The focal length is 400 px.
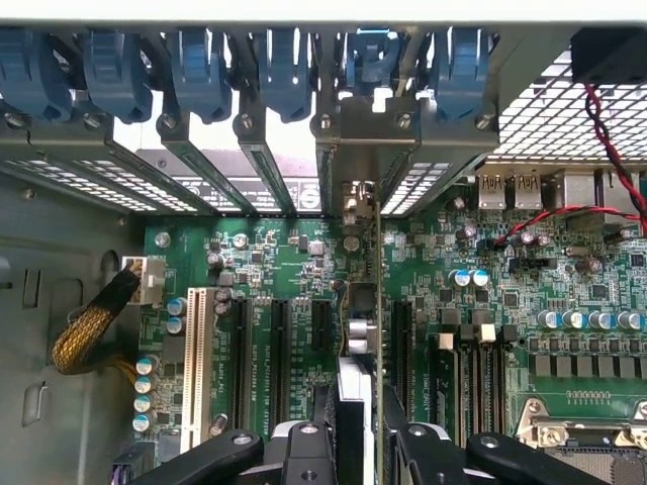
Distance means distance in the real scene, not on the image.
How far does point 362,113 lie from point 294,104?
0.060 feet

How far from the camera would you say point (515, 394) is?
0.201 meters

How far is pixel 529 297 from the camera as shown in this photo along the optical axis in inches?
8.11

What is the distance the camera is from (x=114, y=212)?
0.197 m

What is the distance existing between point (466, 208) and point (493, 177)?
21mm

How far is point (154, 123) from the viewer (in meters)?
0.108

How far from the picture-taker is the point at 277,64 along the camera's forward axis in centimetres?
8.8

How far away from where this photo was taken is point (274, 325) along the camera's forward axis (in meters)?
0.203

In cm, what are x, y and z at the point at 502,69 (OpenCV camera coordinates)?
(4.6, -4.5, 10.0)

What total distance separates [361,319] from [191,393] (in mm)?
99

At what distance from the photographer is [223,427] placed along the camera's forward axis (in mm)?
200

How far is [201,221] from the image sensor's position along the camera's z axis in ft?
0.701

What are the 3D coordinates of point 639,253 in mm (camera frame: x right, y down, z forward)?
(167, 3, 207)

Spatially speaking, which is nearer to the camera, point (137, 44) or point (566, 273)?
point (137, 44)

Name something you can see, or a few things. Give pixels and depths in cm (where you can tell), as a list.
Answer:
- braided cable (87, 337)
- gpu (355, 337): 15.1 cm
- motherboard (506, 302): 20.5 cm

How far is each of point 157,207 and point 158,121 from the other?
0.326 ft

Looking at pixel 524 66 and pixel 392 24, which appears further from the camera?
pixel 524 66

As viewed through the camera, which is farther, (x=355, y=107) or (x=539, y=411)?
(x=539, y=411)
